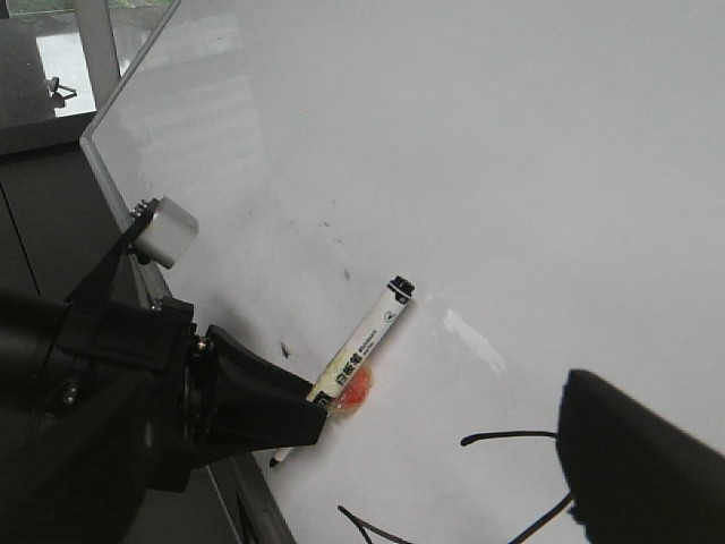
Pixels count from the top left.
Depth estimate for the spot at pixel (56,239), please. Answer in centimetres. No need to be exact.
Around 91 centimetres
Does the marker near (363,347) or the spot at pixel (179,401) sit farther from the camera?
The marker near (363,347)
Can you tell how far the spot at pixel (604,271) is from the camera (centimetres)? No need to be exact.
Around 26 centimetres
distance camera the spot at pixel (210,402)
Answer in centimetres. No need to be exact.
Around 27 centimetres
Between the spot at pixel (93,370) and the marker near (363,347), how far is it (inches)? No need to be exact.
Around 5 inches
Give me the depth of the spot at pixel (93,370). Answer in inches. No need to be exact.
Around 10 inches
